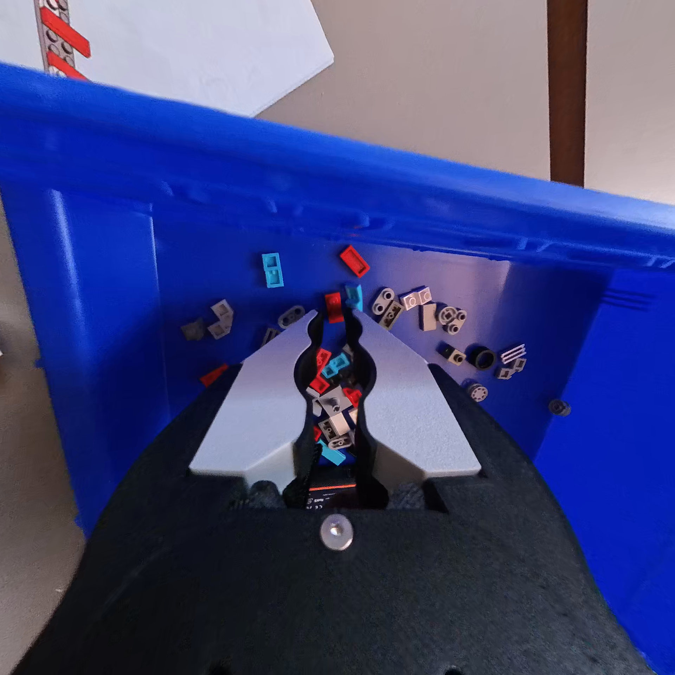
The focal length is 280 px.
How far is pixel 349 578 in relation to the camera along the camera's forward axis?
4.5cm

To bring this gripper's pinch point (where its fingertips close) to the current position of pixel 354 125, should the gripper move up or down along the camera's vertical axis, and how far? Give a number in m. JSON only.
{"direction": "up", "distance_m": 0.083}

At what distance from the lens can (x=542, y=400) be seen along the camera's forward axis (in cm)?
20.2

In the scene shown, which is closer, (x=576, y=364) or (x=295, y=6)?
(x=295, y=6)

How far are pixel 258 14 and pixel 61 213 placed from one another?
0.108 metres

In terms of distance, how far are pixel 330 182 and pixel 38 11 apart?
0.150 meters

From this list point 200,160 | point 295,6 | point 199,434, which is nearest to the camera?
point 200,160

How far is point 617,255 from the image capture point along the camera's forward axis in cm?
9.0

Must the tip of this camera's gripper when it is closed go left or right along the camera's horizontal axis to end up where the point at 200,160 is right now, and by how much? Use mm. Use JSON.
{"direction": "left", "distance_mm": 21}

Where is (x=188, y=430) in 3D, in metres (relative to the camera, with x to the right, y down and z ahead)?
(-0.038, 0.024, 0.072)

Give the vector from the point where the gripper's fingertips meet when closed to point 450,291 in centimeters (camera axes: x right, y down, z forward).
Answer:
(6.6, -1.2, 1.0)

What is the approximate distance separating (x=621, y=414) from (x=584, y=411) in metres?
0.021

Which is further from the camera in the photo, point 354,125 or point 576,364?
point 576,364

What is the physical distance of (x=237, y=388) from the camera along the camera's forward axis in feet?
0.280

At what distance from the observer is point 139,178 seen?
6.1cm

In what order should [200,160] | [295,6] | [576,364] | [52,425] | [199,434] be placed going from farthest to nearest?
1. [576,364]
2. [52,425]
3. [295,6]
4. [199,434]
5. [200,160]

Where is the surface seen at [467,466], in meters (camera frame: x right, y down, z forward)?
(0.030, 0.030, 0.066)

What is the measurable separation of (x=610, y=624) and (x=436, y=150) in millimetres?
167

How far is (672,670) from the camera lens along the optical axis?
0.145 meters

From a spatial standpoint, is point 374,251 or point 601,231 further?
point 374,251

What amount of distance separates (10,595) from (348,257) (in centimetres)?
31.2

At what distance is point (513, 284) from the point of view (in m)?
0.168

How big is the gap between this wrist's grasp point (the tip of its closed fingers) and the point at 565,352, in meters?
0.162

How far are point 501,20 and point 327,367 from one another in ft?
0.591

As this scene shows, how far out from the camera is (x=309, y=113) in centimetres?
12.6

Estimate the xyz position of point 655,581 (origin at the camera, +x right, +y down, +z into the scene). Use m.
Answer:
(0.170, 0.130, 0.151)

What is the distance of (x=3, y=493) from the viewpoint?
0.164 metres
